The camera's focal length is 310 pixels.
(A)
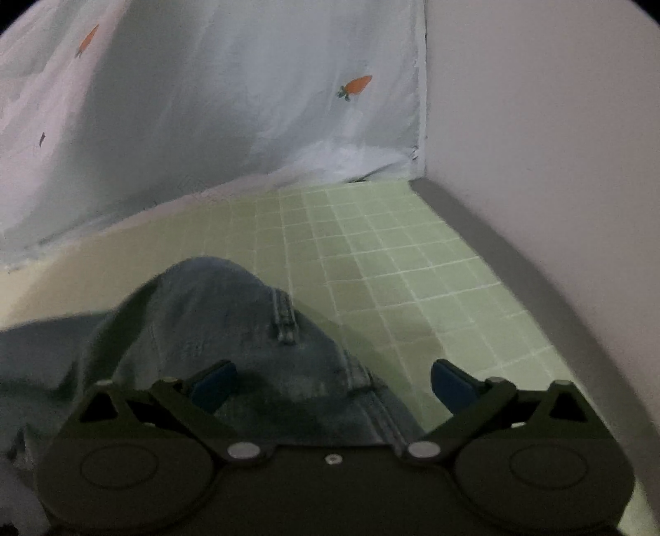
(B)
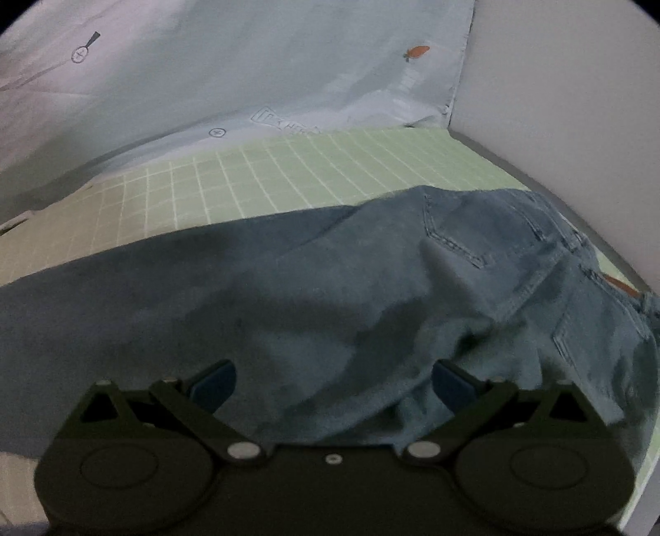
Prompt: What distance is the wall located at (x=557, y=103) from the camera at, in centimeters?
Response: approximately 37 cm

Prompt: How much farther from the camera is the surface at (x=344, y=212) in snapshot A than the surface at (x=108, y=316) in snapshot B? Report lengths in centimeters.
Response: 18 cm

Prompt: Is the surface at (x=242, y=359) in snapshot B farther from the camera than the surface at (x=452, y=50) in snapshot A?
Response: no

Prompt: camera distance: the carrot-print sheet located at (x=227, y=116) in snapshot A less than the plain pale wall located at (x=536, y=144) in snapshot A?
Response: no

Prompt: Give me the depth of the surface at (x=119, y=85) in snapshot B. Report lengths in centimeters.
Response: approximately 27 cm

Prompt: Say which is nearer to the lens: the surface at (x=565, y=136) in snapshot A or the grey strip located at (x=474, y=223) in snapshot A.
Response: the surface at (x=565, y=136) in snapshot A

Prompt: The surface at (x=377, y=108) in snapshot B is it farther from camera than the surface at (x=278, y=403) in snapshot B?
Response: yes

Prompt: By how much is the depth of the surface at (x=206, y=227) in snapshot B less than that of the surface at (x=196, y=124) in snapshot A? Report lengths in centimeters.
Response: 12 cm

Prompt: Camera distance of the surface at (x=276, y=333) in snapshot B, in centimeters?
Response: approximately 20 cm

